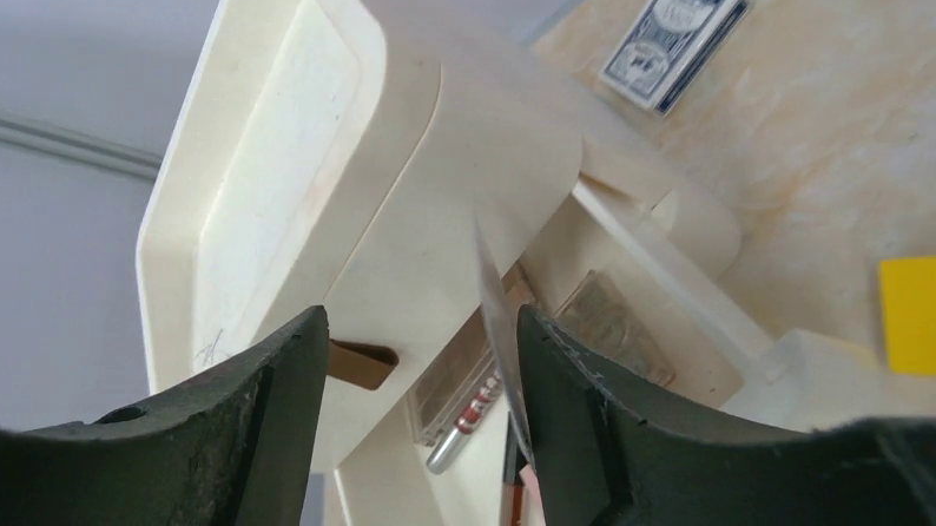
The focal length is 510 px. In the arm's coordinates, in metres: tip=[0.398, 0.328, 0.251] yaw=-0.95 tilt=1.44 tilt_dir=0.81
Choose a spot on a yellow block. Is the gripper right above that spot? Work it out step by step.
Yellow block: pixel (905, 273)
Where the gripper would land: (778, 398)
Gap right in the image ≈ 0.074 m
Gap up in the image ≈ 0.040 m
Image right, in the arm's axes = (cos(yaw), sin(yaw)) = (cos(-0.95), sin(-0.95)) = (0.582, -0.813)
Image up, in the arm's axes = (-sin(yaw), cos(yaw)) = (0.813, 0.582)
Move = gap right × image right + gap up × image up = 0.074 × (0.582, -0.813) + 0.040 × (0.813, 0.582) = (0.076, -0.037) m
New position = tip + move = (0.398, 0.328) + (0.076, -0.037) = (0.474, 0.291) m
Distance to move = √(0.076² + (-0.037)²) = 0.085 m
Lined up (within 0.02 m)? 0.085 ≥ 0.02, so no
